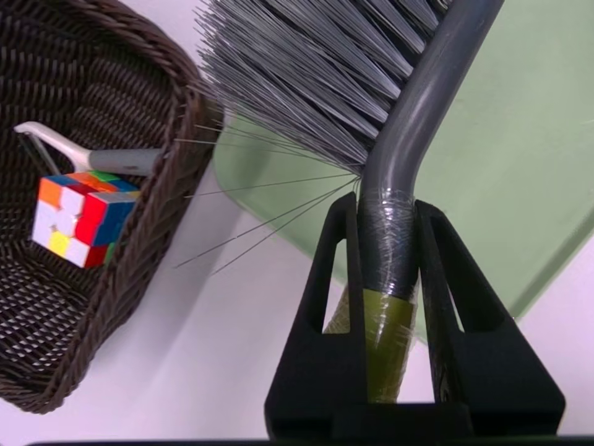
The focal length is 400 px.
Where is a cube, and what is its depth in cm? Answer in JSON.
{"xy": [78, 217], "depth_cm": 29.1}
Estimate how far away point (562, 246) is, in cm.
27.7
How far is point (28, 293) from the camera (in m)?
0.362
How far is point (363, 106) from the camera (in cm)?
12.5
